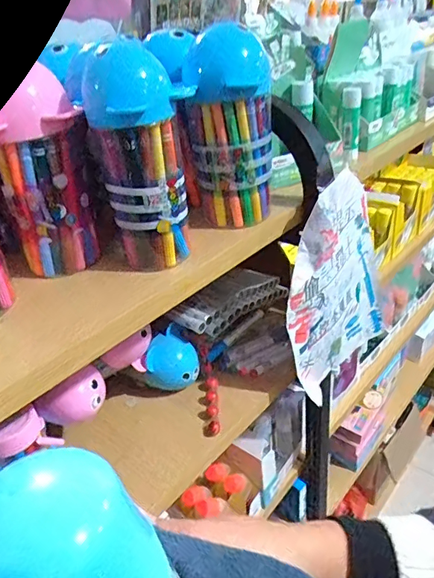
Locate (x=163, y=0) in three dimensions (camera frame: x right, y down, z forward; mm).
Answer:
(-78, -424, 678)

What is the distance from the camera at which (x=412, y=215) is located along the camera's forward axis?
2.999ft

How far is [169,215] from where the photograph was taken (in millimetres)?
431

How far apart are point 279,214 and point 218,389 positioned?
0.823ft

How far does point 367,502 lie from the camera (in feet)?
4.205

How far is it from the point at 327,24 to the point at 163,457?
2.368ft

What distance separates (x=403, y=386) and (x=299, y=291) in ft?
3.250

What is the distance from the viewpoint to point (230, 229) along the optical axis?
51.6cm

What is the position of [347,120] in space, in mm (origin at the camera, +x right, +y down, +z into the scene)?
(187, -241, 662)

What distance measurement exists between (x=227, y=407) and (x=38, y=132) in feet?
1.299

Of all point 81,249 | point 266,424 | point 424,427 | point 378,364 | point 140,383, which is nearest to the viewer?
point 81,249

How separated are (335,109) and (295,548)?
0.614 m

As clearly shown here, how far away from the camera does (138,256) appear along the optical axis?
45.4 centimetres

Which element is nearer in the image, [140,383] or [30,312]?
[30,312]

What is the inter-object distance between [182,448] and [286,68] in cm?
52.4

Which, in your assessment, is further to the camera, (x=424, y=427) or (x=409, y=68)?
(x=424, y=427)

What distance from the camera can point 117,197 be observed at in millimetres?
421

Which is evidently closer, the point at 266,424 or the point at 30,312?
the point at 30,312

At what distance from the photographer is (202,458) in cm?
55.5

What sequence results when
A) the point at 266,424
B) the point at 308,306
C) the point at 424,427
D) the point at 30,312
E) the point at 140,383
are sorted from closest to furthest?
the point at 30,312 < the point at 308,306 < the point at 140,383 < the point at 266,424 < the point at 424,427

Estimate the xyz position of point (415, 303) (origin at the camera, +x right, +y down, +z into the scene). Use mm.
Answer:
(480, 36, 1117)

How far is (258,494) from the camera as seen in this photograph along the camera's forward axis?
741 mm

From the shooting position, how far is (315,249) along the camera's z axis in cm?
52.9
